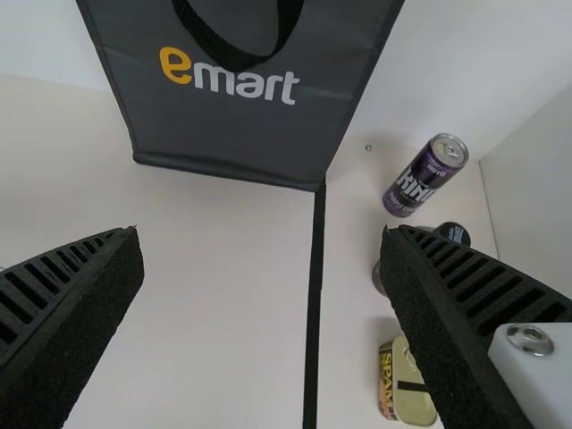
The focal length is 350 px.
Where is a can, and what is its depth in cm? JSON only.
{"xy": [443, 155], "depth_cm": 45.7}
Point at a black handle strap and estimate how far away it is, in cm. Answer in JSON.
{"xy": [235, 60], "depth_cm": 33.4}
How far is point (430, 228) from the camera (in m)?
0.574
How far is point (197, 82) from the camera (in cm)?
38.9
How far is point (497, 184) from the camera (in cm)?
61.6
